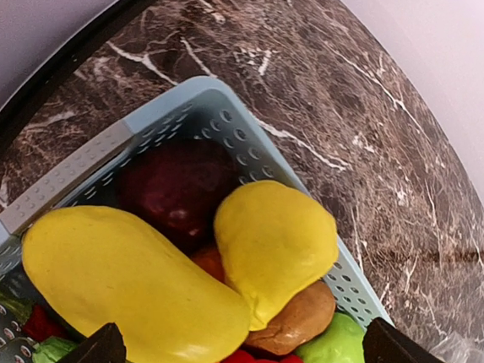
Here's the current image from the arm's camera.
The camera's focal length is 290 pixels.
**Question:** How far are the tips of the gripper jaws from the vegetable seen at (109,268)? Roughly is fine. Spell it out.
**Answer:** six centimetres

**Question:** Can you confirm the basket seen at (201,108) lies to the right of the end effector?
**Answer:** no

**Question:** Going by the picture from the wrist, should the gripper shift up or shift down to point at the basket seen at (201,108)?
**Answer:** up

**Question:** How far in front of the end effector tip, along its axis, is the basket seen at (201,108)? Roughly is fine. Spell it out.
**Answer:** twelve centimetres

